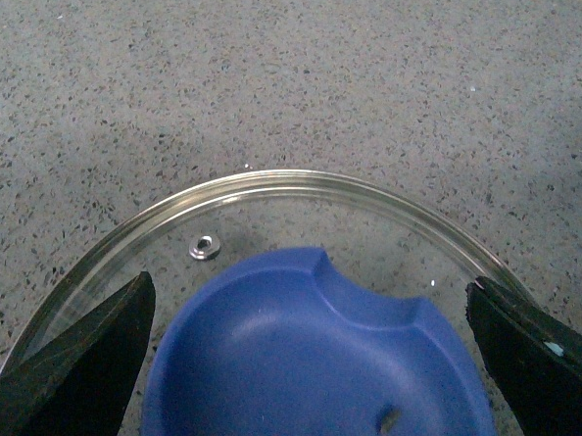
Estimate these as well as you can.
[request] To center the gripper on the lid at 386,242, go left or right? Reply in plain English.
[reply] For the lid at 386,242, it's right.
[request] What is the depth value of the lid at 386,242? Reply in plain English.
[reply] Looks like 0.140 metres.
